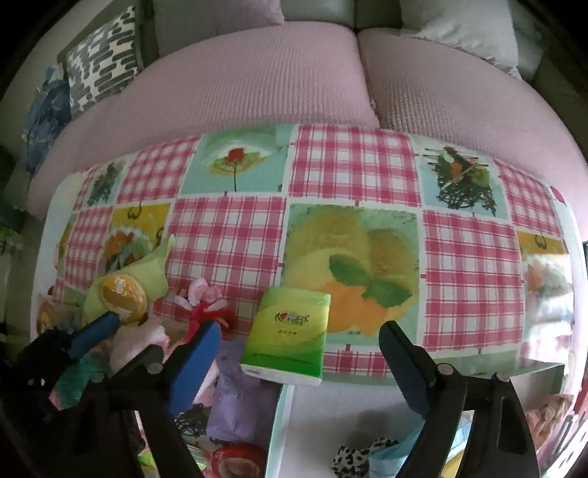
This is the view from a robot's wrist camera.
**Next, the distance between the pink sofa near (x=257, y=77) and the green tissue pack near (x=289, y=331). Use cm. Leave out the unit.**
37.1

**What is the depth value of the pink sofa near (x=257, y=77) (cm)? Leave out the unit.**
27.3

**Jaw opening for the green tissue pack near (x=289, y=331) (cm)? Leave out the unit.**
4.6

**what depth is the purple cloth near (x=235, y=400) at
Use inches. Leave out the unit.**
5.7

